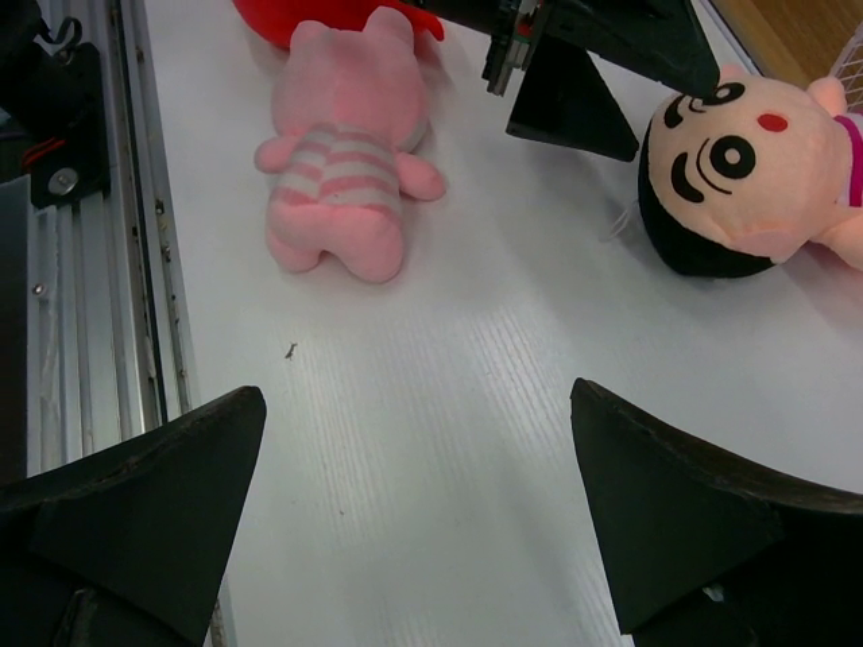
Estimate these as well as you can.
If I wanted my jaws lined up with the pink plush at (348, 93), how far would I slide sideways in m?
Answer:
left: 0.050
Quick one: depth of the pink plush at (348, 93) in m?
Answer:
0.354
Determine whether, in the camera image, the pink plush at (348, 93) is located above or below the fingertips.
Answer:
above
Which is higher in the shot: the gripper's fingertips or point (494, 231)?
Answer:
point (494, 231)
